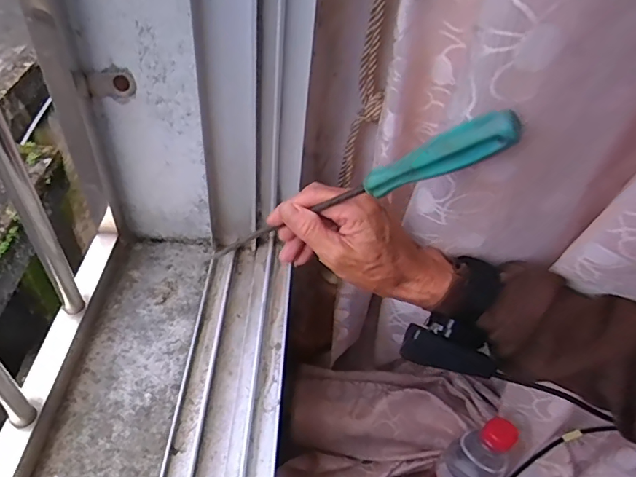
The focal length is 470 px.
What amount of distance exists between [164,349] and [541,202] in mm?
327

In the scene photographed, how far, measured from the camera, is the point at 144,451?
34.0cm

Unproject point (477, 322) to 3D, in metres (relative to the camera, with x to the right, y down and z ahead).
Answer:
(0.127, 0.071, 0.401)

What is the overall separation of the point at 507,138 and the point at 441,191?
0.095 metres

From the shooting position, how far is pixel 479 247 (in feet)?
1.388

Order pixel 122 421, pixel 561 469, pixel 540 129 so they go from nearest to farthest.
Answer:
pixel 540 129 < pixel 122 421 < pixel 561 469

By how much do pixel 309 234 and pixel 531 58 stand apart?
0.177 metres

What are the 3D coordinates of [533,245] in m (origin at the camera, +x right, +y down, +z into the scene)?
(0.170, 0.008, 0.412)

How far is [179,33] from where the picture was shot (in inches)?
14.87

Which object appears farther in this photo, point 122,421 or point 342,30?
point 342,30

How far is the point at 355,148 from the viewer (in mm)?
488

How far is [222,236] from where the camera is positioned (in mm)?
499

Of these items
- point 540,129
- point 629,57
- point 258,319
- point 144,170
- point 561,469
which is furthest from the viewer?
point 561,469

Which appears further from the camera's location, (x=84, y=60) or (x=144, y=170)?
(x=144, y=170)

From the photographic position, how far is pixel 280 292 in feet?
1.469

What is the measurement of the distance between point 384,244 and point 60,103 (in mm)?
294

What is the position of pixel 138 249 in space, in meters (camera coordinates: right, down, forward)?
(-0.205, 0.012, 0.512)

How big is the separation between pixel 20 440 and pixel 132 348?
0.123 metres

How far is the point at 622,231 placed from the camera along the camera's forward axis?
313mm

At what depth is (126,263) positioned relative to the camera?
49.6 cm

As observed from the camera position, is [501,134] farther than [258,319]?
No

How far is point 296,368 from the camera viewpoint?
0.701m

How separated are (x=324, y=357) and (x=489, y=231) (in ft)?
1.231
